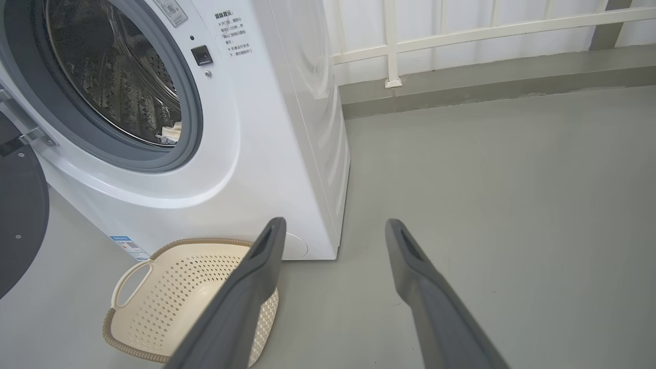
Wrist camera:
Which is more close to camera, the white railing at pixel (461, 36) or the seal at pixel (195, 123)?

the seal

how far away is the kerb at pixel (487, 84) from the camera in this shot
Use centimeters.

Roughly 90.9 centimeters.

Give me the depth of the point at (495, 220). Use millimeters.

534 millimeters.

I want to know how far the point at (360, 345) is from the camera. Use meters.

About 0.411 meters from the camera.

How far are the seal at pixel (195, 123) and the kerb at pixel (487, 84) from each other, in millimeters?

approx 988 millimeters

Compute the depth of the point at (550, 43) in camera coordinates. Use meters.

Estimated at 0.963 meters.

